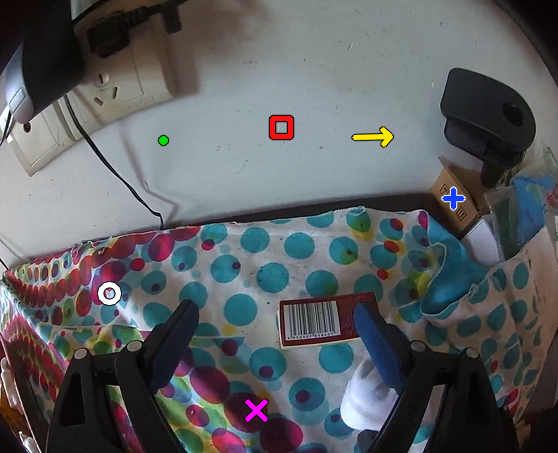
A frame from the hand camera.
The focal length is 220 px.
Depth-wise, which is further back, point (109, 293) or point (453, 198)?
point (453, 198)
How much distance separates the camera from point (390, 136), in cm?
14.4
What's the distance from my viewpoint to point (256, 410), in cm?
10.6
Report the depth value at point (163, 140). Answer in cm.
12.2
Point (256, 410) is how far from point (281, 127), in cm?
19.0
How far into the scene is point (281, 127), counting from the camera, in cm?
13.3
